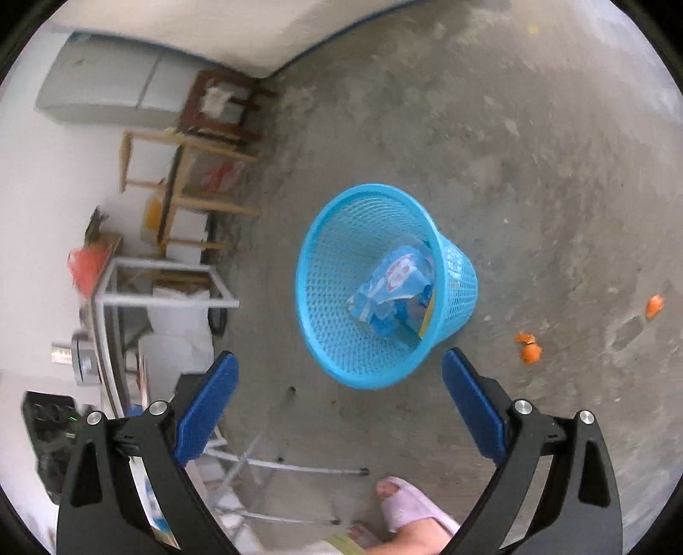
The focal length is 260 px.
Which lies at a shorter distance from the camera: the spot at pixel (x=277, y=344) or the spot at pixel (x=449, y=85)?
the spot at pixel (x=449, y=85)
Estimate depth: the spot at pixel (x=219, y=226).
approx. 161 cm
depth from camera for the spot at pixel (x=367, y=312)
approx. 42 cm
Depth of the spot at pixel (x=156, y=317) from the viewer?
approx. 144 cm
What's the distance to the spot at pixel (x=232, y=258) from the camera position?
approx. 134 cm
